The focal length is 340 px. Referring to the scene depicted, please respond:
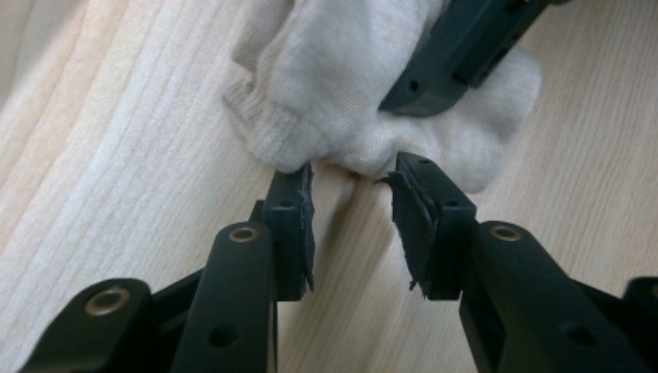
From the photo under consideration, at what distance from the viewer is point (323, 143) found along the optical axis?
0.266 feet

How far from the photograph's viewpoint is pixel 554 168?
125 millimetres

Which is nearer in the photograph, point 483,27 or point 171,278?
point 483,27

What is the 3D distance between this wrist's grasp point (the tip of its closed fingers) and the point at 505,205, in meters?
0.054

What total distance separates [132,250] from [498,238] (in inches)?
4.04

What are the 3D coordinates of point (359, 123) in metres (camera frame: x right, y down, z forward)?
(0.007, -0.015, 0.081)

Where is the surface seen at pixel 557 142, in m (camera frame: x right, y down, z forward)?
(0.087, -0.017, 0.127)

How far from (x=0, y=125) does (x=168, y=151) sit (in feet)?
0.170

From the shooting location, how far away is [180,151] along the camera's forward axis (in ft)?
0.365

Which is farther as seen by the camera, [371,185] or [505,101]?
[371,185]

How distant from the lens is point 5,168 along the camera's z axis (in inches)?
4.11

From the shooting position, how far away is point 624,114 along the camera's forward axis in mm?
132

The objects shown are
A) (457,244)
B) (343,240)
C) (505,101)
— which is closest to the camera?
(457,244)

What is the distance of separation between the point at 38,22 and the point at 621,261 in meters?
0.221

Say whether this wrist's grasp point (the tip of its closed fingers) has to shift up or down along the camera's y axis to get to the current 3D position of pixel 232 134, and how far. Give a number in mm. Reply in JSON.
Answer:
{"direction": "up", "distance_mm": 20}

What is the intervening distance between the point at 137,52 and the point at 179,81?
0.059ft

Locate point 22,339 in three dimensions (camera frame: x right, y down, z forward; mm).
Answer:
(-89, 44, 98)

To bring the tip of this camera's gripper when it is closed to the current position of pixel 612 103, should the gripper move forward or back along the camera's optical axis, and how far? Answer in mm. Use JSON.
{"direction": "forward", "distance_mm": 21}

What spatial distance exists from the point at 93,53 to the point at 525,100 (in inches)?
5.32

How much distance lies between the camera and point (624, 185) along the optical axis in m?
0.127

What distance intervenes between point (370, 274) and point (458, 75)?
2.61 inches

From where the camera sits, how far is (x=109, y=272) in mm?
103

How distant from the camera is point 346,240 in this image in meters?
0.113

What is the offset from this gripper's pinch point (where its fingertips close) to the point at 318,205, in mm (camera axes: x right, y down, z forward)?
(-13, 4, 2)

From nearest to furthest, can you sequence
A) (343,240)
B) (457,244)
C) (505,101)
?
1. (457,244)
2. (505,101)
3. (343,240)

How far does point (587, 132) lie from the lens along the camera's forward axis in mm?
129

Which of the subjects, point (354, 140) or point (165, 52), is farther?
point (165, 52)
